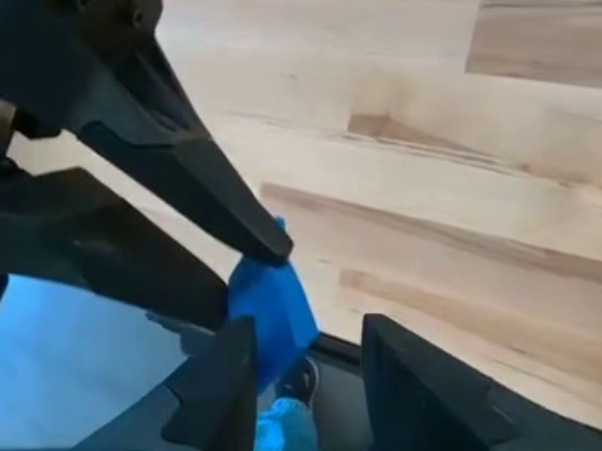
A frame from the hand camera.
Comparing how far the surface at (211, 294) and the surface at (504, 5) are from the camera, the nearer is the surface at (211, 294).
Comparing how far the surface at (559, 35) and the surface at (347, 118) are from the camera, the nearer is the surface at (559, 35).
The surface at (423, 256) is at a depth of 34.1 centimetres.
